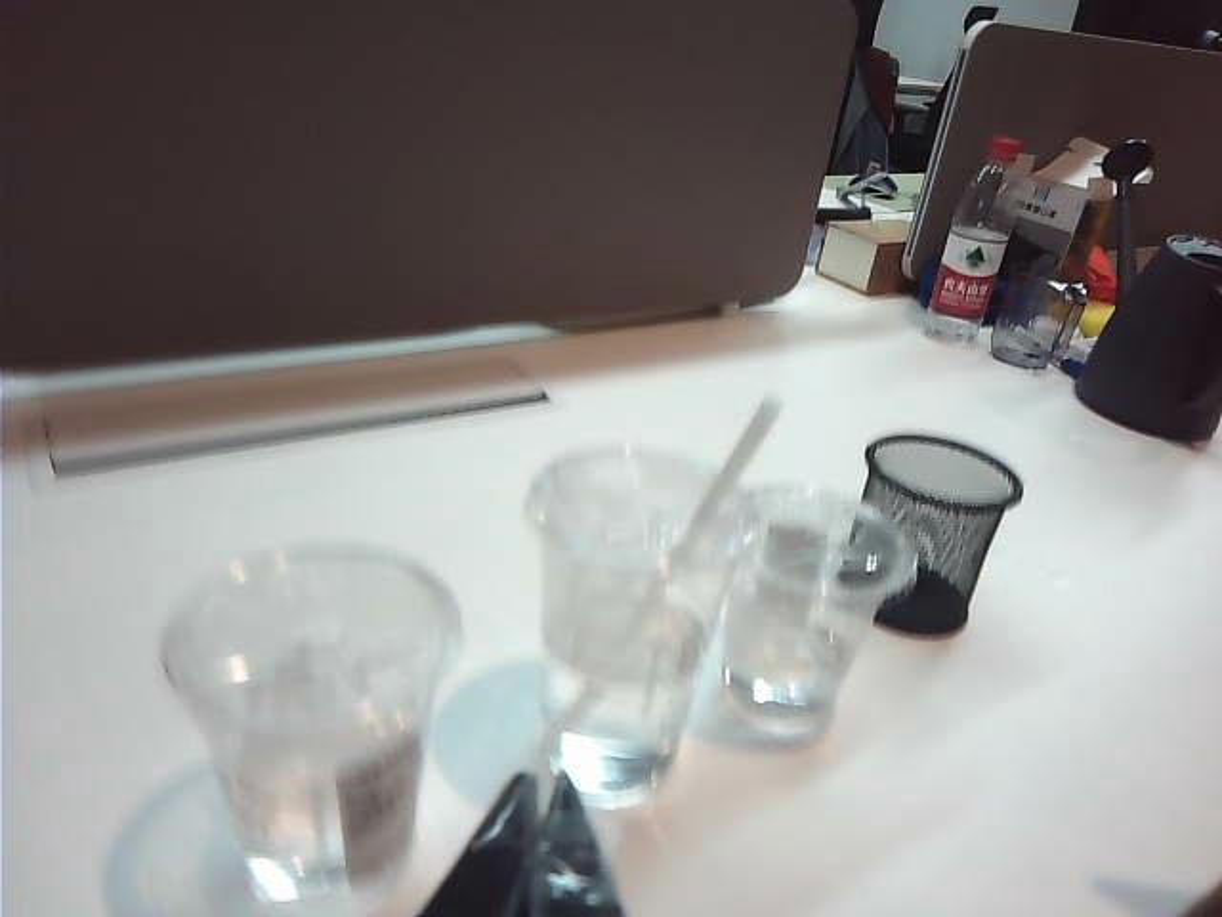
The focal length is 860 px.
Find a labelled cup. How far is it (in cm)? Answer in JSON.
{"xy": [625, 619], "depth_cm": 33.4}
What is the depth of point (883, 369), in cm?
94.0
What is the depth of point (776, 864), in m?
0.38
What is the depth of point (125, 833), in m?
0.35
